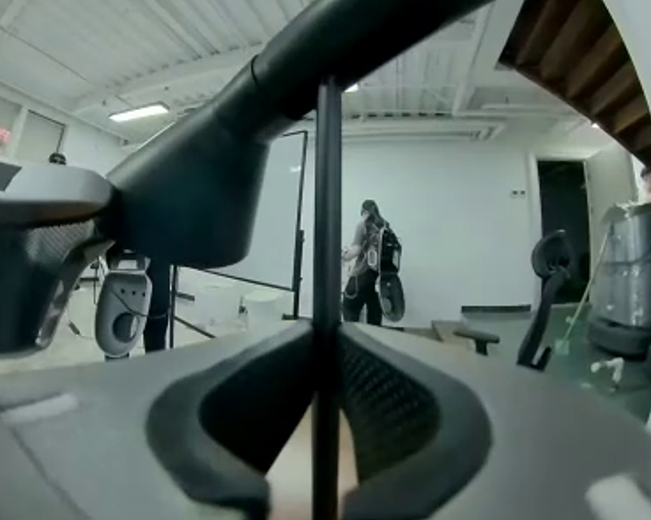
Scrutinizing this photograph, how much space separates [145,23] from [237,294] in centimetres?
334.2

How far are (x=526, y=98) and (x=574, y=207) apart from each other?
5.527ft

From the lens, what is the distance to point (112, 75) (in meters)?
2.334

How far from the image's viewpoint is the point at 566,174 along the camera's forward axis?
2.790 metres

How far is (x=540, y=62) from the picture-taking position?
1.511 meters

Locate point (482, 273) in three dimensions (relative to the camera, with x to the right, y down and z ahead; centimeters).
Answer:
(197.6, 23.8, 318.3)

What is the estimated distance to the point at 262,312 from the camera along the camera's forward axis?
3.309 m

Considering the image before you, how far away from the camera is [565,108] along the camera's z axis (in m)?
2.129

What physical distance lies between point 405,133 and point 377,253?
5.943 ft

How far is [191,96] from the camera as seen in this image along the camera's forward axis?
2.965 meters

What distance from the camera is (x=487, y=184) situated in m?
3.082

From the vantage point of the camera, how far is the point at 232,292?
3581 mm

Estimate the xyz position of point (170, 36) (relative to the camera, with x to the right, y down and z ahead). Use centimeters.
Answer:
(-156.8, -209.3, 180.3)

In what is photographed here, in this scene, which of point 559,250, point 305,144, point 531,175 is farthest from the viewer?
point 531,175

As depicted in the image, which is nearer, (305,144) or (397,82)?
(305,144)

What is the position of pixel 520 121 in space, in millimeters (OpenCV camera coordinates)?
(2750, -1775, 2862)

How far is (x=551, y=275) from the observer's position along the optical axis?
0.775m

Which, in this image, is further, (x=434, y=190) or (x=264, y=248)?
(x=434, y=190)

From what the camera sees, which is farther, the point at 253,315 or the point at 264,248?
the point at 253,315

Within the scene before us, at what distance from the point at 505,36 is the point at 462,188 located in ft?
6.635

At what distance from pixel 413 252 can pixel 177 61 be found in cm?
368.1

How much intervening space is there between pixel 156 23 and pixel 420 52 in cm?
258.9

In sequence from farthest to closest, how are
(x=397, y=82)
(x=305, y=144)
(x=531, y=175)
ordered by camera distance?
(x=531, y=175) → (x=397, y=82) → (x=305, y=144)
